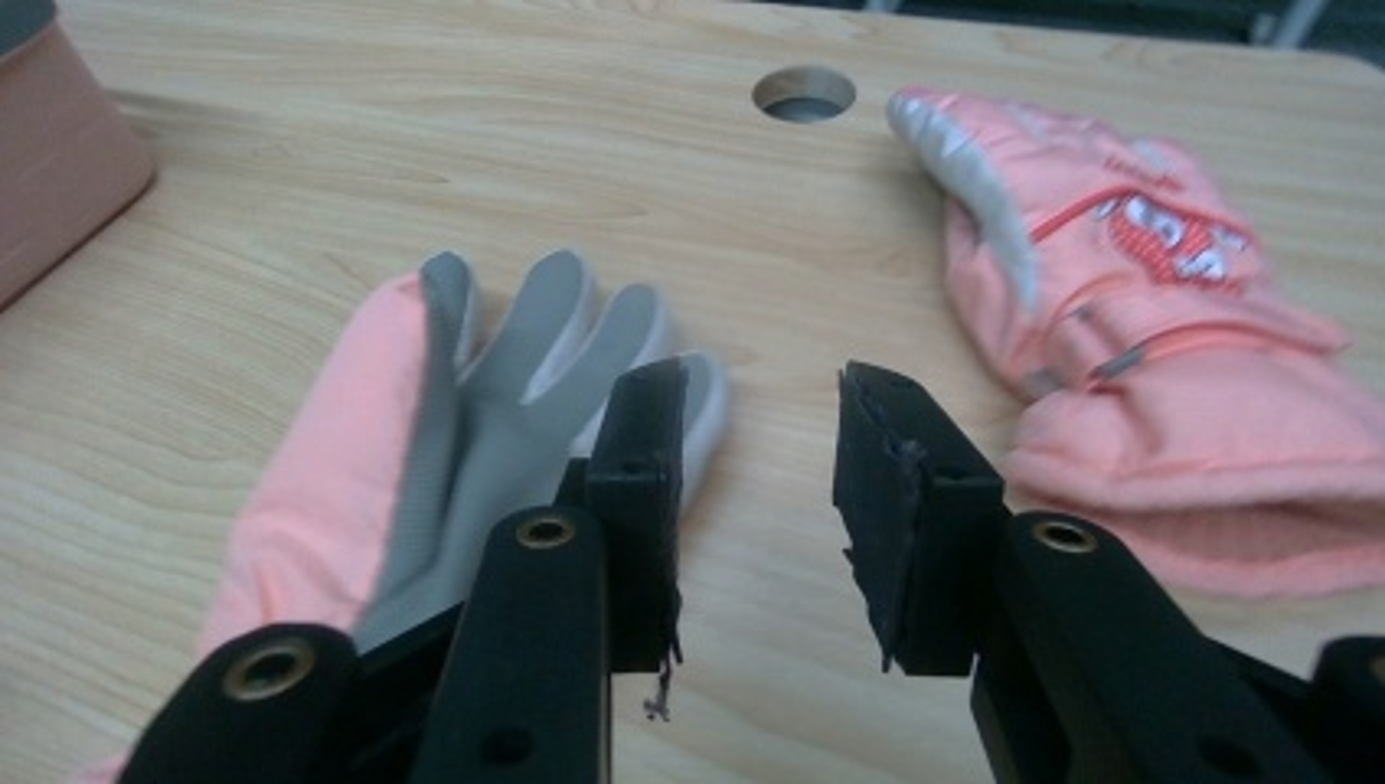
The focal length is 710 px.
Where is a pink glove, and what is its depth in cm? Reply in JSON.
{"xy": [1200, 436], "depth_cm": 16.1}
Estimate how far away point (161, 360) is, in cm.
27.0
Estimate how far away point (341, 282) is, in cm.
28.8
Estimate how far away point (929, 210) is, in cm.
28.5
